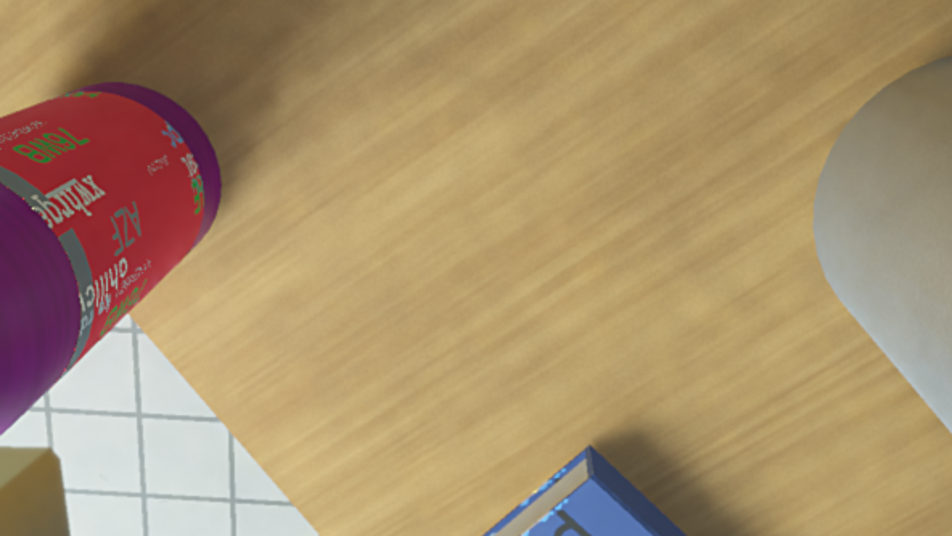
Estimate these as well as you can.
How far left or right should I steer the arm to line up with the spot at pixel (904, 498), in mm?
110 right
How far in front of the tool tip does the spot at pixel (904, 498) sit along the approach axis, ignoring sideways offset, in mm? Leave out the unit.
171
